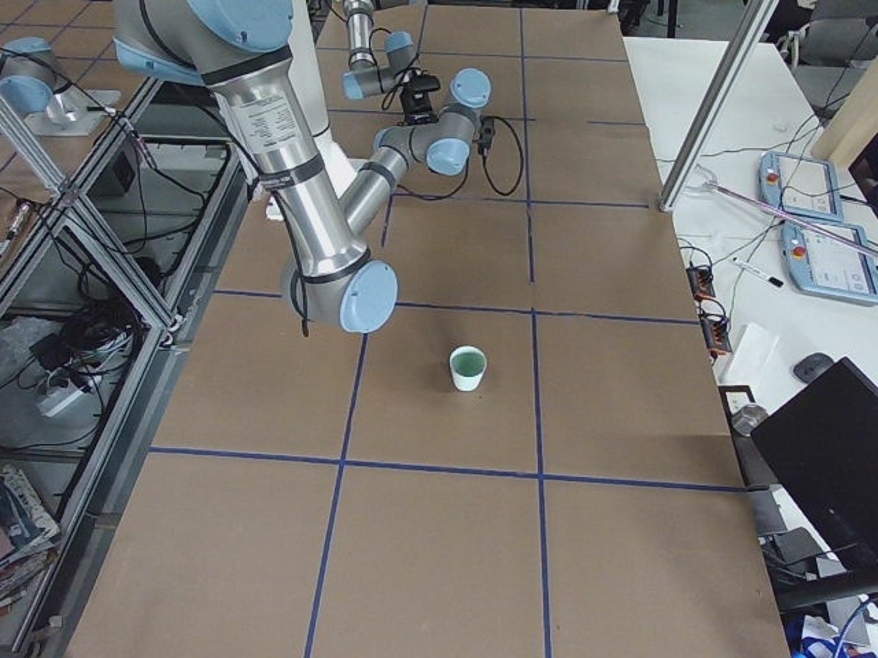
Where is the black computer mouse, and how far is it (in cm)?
(805, 369), 123.1 cm
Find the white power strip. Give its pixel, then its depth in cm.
(50, 399), 186.9 cm
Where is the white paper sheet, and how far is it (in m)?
(751, 362), 1.262 m
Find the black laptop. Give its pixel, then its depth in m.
(822, 444), 0.827 m
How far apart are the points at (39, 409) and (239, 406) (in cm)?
130.8
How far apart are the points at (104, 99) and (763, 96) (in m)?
2.435
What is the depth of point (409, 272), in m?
1.308
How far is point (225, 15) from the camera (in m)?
0.543
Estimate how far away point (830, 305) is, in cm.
138.7
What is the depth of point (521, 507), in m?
0.972
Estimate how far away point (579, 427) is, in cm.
106.8
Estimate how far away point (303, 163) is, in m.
0.682
